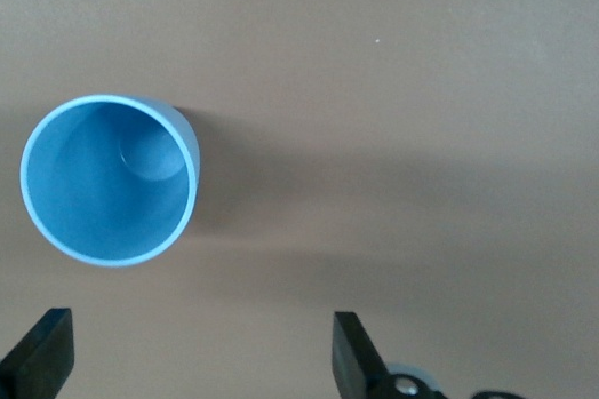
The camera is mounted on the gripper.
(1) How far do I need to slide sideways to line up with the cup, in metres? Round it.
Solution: left 0.07 m
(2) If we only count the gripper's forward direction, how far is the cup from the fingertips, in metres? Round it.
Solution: 0.13 m
